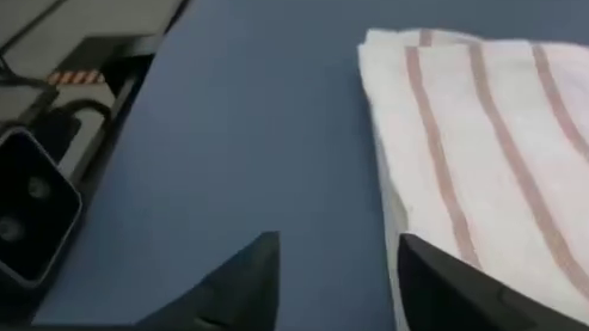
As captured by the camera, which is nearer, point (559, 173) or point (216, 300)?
point (216, 300)

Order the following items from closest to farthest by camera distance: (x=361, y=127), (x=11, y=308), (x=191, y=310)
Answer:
(x=191, y=310), (x=11, y=308), (x=361, y=127)

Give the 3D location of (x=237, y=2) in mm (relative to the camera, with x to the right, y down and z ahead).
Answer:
(-44, -124, 302)

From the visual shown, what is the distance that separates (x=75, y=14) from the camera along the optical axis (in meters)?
2.229

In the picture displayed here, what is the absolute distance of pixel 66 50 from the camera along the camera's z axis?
1939 mm

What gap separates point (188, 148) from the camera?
0.623 ft

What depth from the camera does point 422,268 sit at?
0.085m

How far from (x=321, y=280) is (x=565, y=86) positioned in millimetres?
162

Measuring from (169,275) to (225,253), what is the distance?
0.071 feet

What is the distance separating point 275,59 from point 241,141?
7.5 centimetres

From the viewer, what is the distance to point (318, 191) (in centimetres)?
16.4

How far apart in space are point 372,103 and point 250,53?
96 mm

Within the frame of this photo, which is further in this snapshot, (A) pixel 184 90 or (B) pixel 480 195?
(A) pixel 184 90

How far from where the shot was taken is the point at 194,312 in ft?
0.200

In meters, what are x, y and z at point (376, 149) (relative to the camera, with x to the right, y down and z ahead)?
(0.038, -0.007, 0.177)

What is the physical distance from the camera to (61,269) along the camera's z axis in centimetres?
14.9

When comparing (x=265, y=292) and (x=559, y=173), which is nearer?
(x=265, y=292)

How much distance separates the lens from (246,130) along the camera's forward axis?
0.195 meters

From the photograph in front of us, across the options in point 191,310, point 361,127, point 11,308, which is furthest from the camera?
point 361,127

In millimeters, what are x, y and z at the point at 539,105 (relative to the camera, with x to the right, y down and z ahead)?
(120, -29, 186)

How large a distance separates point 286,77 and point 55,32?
7.662 ft

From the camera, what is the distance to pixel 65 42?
2004 mm

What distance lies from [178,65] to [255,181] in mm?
114
